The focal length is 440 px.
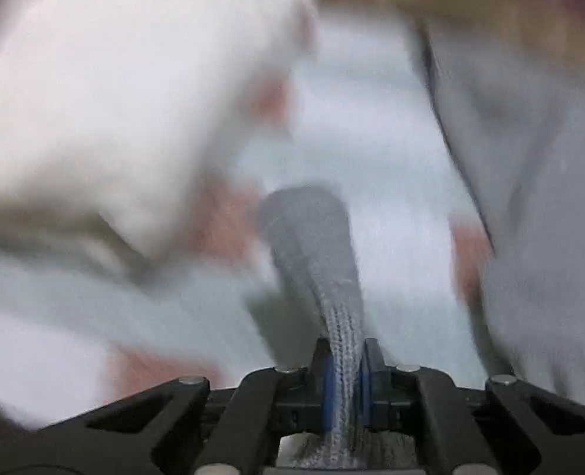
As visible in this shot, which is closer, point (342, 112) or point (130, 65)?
point (130, 65)

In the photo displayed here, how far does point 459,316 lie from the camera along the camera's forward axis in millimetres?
257

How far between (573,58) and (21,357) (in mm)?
657

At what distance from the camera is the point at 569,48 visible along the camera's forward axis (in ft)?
1.474

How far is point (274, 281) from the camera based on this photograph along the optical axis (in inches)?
10.39

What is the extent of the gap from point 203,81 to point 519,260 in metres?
0.244

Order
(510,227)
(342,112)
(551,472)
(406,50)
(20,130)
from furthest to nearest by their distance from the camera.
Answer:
(406,50) → (342,112) → (510,227) → (20,130) → (551,472)

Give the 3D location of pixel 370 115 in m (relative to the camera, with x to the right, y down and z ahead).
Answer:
(0.063, -0.102, 0.354)

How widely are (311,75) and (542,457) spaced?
37.2 cm

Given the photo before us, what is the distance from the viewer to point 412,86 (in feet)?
1.255

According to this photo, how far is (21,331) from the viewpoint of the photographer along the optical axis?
234 mm

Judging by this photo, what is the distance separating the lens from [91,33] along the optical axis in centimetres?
26.9

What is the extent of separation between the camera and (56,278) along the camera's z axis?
257 mm

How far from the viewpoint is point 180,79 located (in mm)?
262

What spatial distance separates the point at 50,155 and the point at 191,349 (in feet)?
0.453

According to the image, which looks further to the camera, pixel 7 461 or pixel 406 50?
pixel 406 50

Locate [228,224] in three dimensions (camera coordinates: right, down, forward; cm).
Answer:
(-4.2, -0.9, 28.5)

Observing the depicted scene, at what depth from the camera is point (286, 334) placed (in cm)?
24.4

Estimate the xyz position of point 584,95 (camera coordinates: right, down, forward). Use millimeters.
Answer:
(313, -160, 386)

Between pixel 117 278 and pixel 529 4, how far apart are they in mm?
526

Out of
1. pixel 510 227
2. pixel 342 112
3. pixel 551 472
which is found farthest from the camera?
pixel 342 112

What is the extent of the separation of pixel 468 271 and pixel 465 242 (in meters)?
0.023

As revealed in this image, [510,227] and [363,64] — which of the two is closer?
[510,227]
